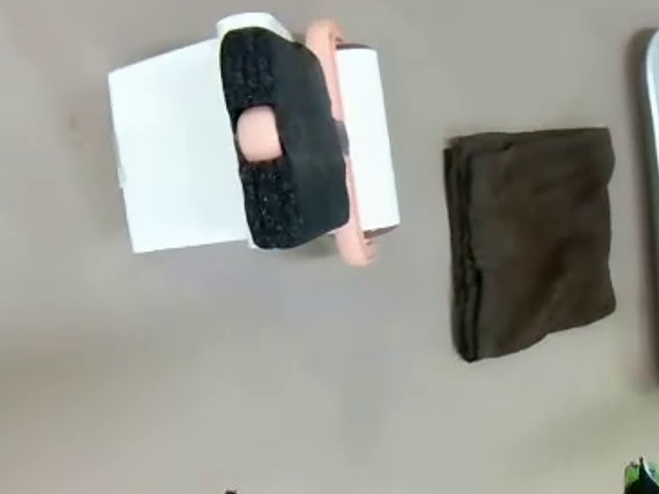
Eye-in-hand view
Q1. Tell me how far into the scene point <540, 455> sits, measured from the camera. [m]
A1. 0.501 m from the camera.

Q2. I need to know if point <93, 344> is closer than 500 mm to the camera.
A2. Yes

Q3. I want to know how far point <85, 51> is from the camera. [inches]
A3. Its depth is about 13.6 in.

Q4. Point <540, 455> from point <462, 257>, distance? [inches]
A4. approx 7.5 in

